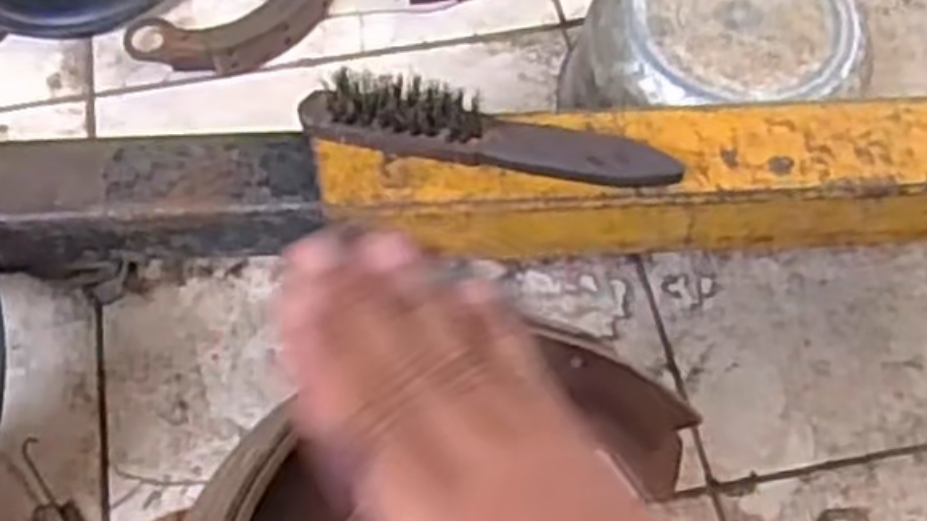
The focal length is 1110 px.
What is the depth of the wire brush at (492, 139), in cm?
68.0
